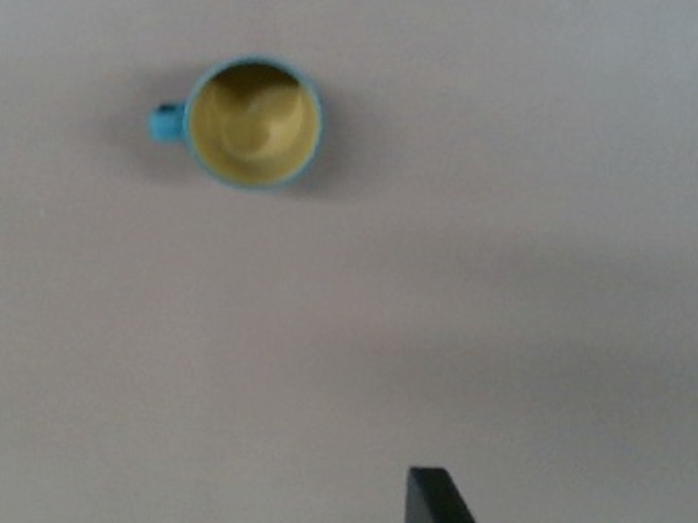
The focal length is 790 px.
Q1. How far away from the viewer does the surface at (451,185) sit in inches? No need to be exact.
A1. About 23 inches.

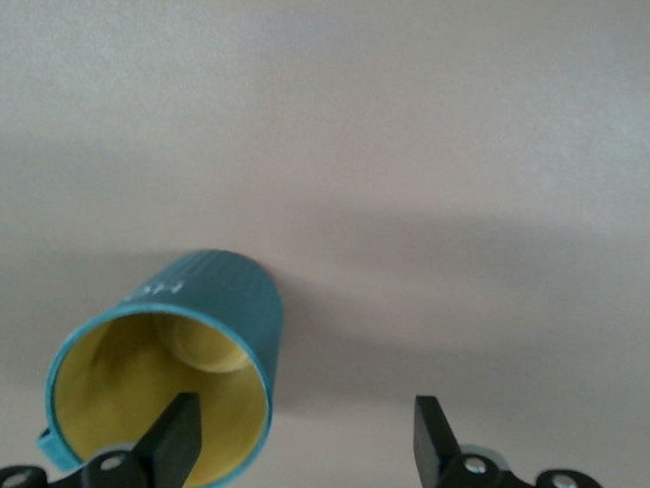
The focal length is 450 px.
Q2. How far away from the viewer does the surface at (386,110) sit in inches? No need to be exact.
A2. About 9 inches.

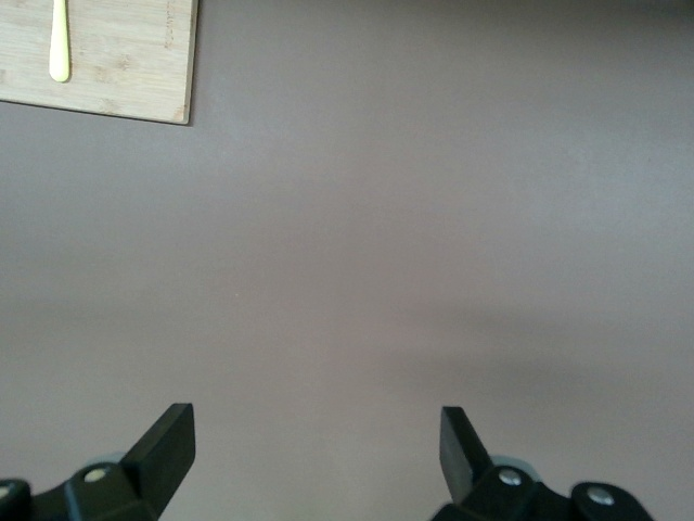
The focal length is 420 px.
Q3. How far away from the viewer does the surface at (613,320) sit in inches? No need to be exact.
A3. About 23 inches.

